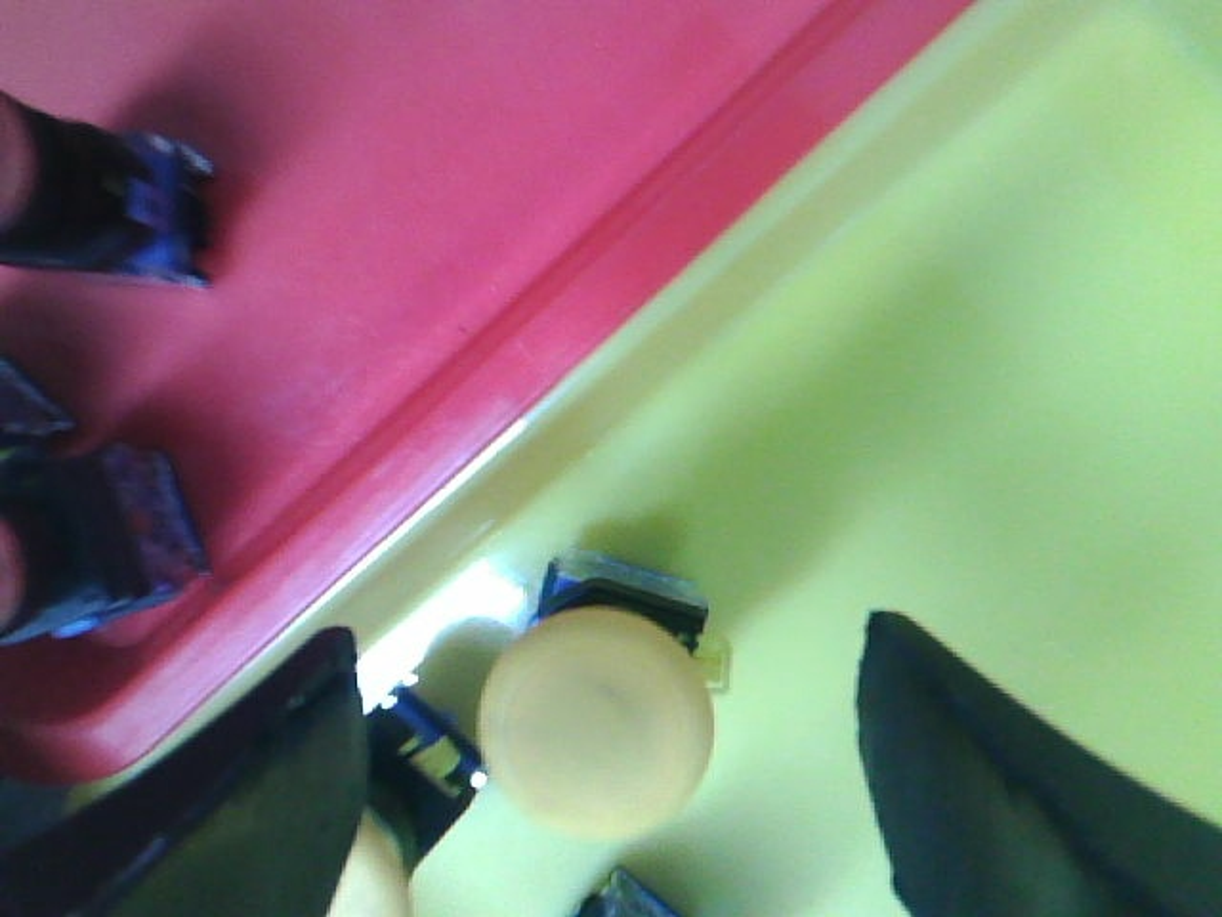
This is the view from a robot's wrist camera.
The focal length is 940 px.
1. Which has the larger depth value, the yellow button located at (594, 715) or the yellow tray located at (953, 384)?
yellow tray
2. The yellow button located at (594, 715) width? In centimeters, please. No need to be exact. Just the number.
4
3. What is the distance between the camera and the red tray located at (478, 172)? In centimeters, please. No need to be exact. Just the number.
22
